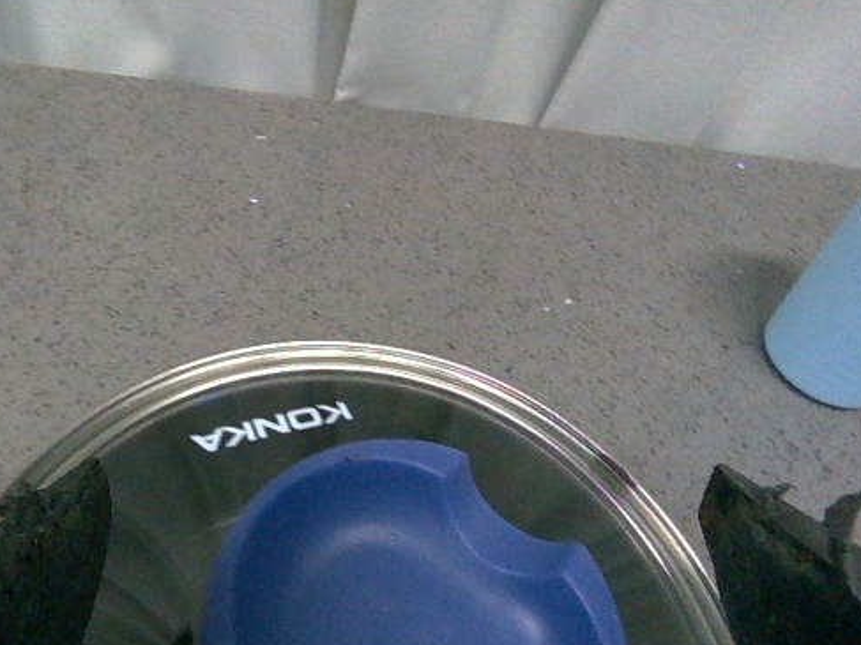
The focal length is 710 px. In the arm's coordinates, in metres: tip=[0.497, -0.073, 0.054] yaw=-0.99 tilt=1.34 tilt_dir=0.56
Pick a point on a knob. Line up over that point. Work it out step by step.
Knob: pixel (414, 622)
Where the gripper would land: (400, 501)
Offset right in the image: about 0.002 m
Offset up in the image: about -0.015 m
Image right, in the arm's axes = (cos(yaw), sin(yaw)) = (cos(-0.99), sin(-0.99)) = (0.549, -0.836)
Image up, in the arm's axes = (-sin(yaw), cos(yaw)) = (0.836, 0.549)
Move = offset right * image right + offset up * image up = 0.002 * (0.549, -0.836) + (-0.015) * (0.836, 0.549) = (-0.011, -0.010) m
New position = tip + move = (0.497, -0.073) + (-0.011, -0.010) = (0.486, -0.083) m
Length of the move = sqrt((-0.011)^2 + (-0.010)^2) = 0.015 m
Lined up to begin with (within 0.02 m)? 0.015 < 0.02, so yes
